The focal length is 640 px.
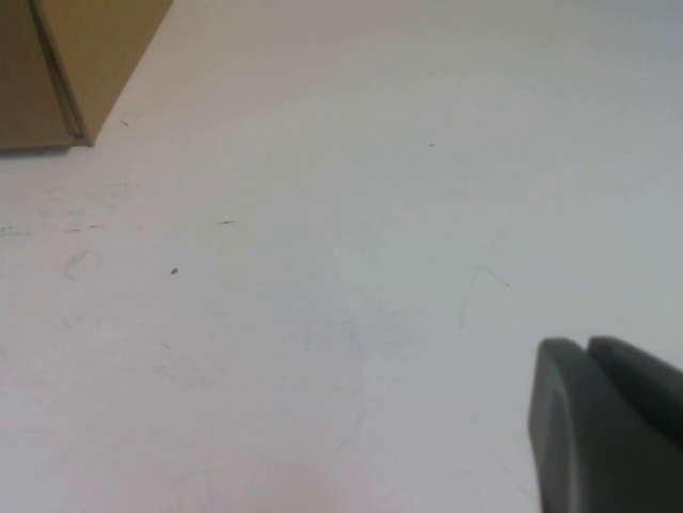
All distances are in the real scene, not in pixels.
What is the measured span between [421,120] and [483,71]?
0.295 feet

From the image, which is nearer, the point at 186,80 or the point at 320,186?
the point at 320,186

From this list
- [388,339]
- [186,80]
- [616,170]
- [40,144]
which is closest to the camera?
[388,339]

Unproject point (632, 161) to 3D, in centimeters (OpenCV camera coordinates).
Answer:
(18.1, -6.5, 39.1)

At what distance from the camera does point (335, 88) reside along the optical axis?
49.6 cm

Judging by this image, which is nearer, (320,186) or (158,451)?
(158,451)

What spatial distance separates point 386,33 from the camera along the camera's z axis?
571mm

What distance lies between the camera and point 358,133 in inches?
17.43

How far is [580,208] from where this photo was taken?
1.180 ft

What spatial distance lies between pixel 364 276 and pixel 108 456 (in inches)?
5.76

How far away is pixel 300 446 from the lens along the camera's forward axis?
257mm

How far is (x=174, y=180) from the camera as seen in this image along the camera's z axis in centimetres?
41.3

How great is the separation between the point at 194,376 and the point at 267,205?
0.431 feet

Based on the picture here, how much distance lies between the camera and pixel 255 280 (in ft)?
1.094

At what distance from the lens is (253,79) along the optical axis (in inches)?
20.37

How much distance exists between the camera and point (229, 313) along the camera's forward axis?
31.7 cm

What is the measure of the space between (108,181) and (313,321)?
19.2 cm

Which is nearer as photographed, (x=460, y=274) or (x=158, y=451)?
(x=158, y=451)

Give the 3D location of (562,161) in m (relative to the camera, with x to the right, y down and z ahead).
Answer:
(0.141, -0.067, 0.397)

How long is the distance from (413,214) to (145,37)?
1.131 feet

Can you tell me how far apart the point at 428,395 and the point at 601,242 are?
0.137 metres

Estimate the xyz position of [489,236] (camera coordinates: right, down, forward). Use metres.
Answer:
(0.085, -0.018, 0.347)

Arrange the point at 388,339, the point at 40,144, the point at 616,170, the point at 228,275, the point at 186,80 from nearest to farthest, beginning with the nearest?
the point at 388,339, the point at 228,275, the point at 616,170, the point at 40,144, the point at 186,80
